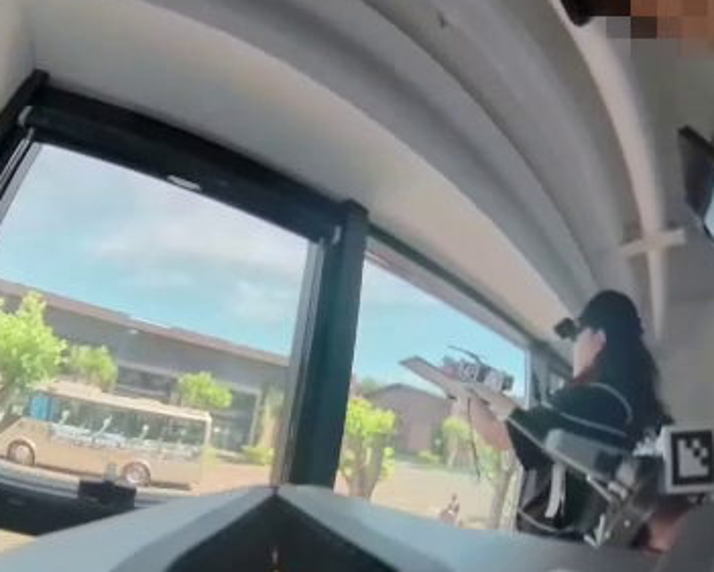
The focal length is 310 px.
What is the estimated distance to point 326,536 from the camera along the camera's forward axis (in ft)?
0.218

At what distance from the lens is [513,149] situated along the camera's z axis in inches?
20.96

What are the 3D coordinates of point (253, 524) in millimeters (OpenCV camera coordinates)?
(-27, 71, 71)

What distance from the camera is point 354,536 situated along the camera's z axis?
6.3 centimetres

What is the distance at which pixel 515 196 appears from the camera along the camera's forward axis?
2.062 feet

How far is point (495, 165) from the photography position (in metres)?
0.573

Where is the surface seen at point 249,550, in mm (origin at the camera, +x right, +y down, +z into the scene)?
(-28, 79, 67)

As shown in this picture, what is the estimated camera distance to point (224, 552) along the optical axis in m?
0.057

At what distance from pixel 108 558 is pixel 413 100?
1.914 ft

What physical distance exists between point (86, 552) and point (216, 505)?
3.9cm

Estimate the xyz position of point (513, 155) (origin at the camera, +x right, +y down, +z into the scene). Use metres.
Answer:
(0.280, -0.231, 0.544)

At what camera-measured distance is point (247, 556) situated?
0.215 feet

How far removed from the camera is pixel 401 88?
0.464 metres

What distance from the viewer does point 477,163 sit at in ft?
1.894
